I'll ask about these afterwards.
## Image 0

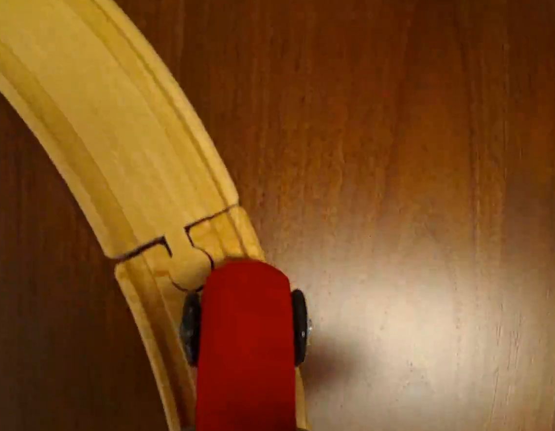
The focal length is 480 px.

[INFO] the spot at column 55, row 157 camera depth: 12.8 cm
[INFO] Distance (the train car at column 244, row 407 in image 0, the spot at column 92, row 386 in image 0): 6.0 cm
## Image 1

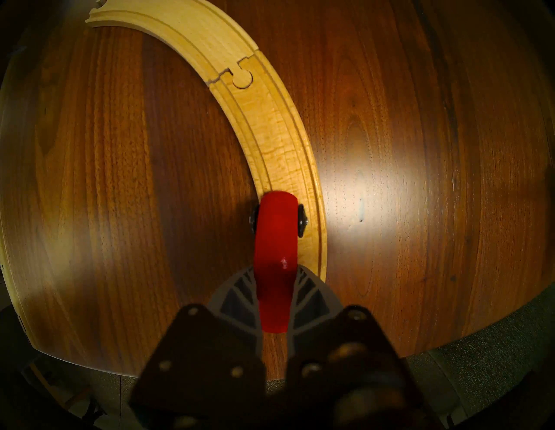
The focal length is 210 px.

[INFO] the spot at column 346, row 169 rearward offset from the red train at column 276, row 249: 3.5 cm
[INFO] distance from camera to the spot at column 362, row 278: 14.9 cm
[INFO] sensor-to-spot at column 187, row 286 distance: 15.2 cm
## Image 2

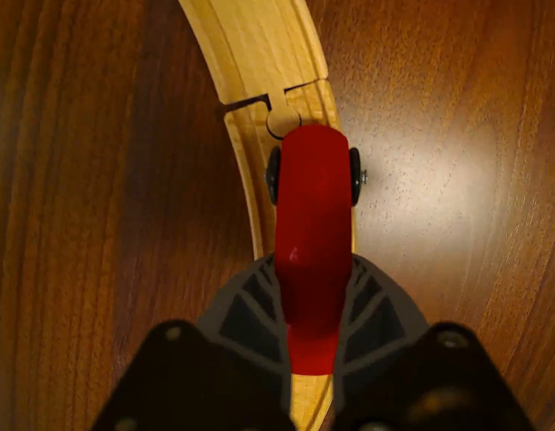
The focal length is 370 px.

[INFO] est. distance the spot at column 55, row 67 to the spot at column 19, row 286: 9.9 cm
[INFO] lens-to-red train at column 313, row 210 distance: 10.8 cm
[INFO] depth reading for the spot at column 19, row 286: 16.2 cm
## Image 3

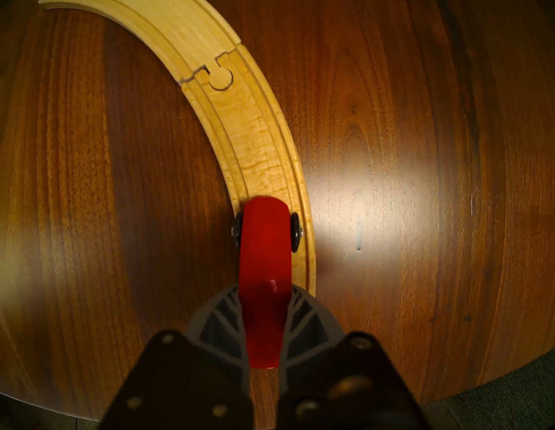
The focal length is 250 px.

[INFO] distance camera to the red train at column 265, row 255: 10.7 cm
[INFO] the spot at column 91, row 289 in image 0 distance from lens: 13.6 cm
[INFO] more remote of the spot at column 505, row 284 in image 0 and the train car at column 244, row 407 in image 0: the spot at column 505, row 284 in image 0
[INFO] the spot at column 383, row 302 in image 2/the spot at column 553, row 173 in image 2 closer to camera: the spot at column 383, row 302 in image 2
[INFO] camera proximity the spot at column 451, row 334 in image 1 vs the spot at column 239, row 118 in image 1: the spot at column 239, row 118 in image 1
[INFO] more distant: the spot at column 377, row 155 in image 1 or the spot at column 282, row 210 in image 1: the spot at column 377, row 155 in image 1
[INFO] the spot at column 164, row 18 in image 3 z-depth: 11.8 cm
